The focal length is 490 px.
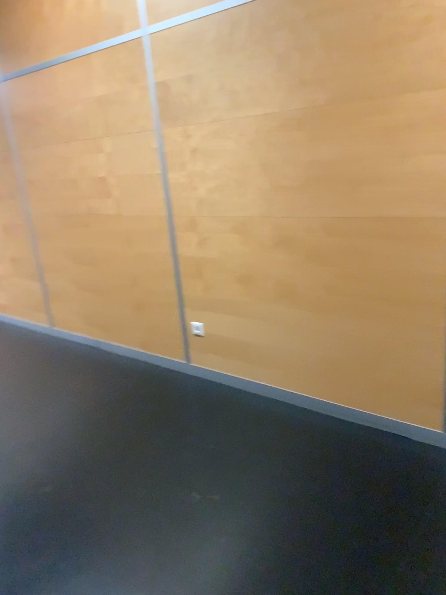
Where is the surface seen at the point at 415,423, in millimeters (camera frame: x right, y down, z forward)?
(921, 627, 2338)

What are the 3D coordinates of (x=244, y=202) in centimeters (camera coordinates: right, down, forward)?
(12, -47, 260)

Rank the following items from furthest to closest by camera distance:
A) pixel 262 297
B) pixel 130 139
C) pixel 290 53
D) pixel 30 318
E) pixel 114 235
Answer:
pixel 30 318 → pixel 114 235 → pixel 130 139 → pixel 262 297 → pixel 290 53

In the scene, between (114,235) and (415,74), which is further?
(114,235)

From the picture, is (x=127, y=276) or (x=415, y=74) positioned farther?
(x=127, y=276)

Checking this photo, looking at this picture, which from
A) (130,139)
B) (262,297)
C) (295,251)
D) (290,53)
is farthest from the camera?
(130,139)

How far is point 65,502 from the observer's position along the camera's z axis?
215 centimetres

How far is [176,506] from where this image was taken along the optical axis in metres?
2.06

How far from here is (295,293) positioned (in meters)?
2.57

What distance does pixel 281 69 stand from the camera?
7.40 feet

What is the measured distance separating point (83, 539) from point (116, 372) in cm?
153

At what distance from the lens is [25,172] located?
3.78 meters

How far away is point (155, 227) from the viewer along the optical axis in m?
3.06

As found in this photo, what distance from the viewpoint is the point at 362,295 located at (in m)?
2.34

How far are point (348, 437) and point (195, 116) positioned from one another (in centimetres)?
183

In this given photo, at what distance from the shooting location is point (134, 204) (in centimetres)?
312

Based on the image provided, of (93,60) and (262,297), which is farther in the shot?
(93,60)

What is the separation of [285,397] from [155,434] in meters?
0.75

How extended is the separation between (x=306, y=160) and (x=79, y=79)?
1.69 meters

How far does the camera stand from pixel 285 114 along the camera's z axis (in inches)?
90.9

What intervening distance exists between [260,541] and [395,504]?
0.56m

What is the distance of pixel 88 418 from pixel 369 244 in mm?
1816

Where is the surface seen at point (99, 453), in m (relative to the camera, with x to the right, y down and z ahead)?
(-0.61, 0.82, 2.47)
